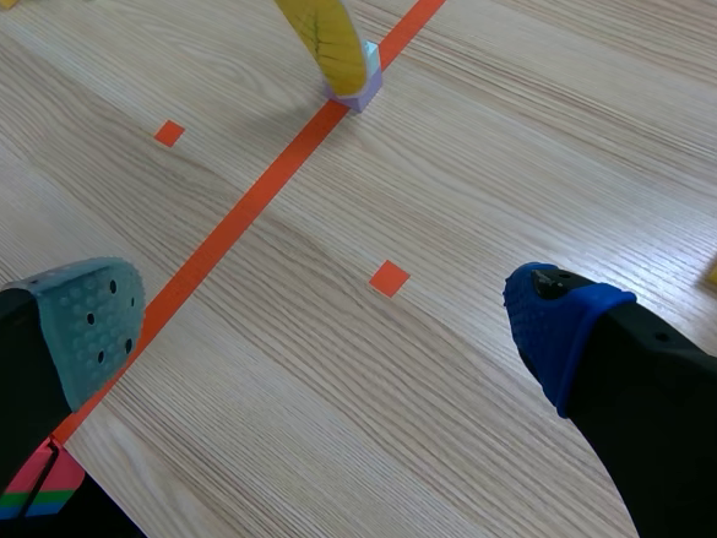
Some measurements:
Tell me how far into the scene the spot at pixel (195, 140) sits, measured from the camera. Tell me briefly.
Approximately 38.0 cm.

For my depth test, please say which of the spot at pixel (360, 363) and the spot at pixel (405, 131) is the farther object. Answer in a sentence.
The spot at pixel (405, 131) is more distant.

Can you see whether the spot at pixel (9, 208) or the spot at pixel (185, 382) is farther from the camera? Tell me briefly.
The spot at pixel (9, 208), by depth.

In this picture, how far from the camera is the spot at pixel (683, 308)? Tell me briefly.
Depth: 28.0 cm.

